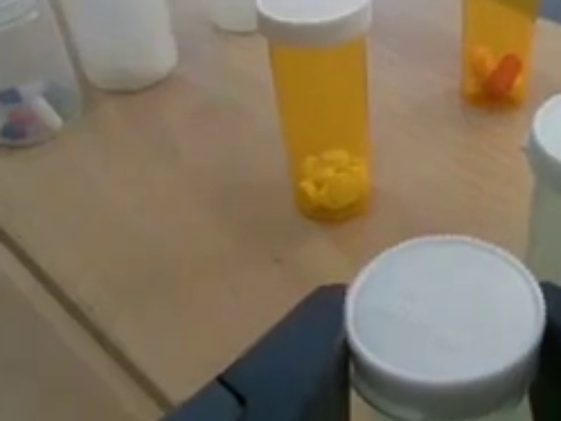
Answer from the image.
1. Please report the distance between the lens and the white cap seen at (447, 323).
approximately 90 mm
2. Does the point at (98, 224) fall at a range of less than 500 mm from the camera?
yes
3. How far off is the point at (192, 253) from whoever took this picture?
approximately 197 mm
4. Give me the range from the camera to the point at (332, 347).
approximately 84 mm
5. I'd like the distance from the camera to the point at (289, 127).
approximately 186 mm
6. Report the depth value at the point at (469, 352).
approximately 86 mm
